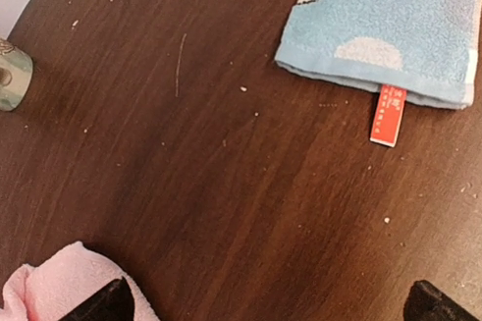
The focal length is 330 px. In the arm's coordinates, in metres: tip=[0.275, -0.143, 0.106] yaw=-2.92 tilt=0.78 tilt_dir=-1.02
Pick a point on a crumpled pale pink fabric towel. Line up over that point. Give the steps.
Crumpled pale pink fabric towel: pixel (36, 305)
Spot straight below the gripper: (320, 272)
Gap right in the image ≈ -0.225 m
Gap up in the image ≈ -0.054 m
Image right, in the arm's axes = (cos(yaw), sin(yaw)) = (cos(-2.92), sin(-2.92)) = (-0.976, -0.220)
Image up, in the arm's axes = (-sin(yaw), cos(yaw)) = (0.220, -0.976)
Move = gap right * image right + gap up * image up = -0.225 * (-0.976, -0.220) + (-0.054) * (0.220, -0.976) = (0.208, 0.102) m
New position = tip + move = (0.275, -0.143) + (0.208, 0.102) = (0.483, -0.041) m
Length of the move = sqrt(0.208^2 + 0.102^2) = 0.232 m
Lined up before moving (within 0.02 m)? 0.232 >= 0.02, so no
